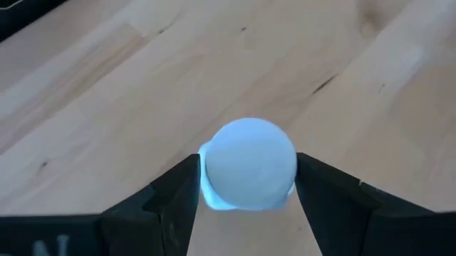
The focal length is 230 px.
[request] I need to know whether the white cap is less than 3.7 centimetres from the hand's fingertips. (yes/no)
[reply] yes
